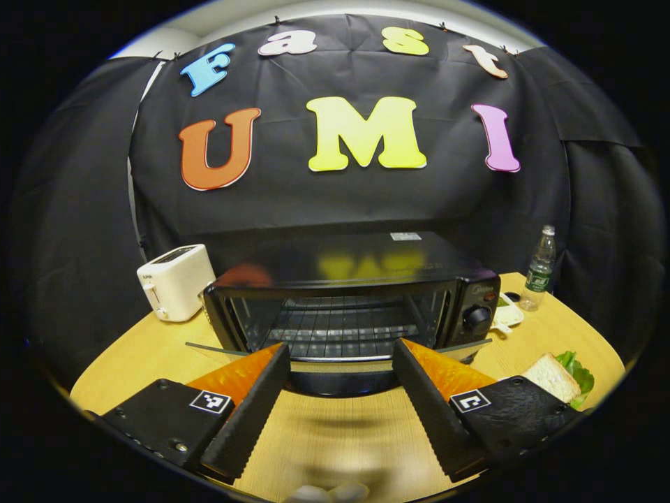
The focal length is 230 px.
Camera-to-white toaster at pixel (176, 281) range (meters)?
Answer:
0.399 meters.
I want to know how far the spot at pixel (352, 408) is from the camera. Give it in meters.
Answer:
0.223 meters.
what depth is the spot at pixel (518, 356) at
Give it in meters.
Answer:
0.236 meters.
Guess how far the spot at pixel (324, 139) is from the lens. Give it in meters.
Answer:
0.547 meters.
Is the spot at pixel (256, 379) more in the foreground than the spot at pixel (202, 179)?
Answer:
Yes.
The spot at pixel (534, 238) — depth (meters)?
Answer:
0.577 meters.
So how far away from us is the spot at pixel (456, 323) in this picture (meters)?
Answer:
0.201 meters.
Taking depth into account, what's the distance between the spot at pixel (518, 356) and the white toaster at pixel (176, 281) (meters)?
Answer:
0.691 meters.
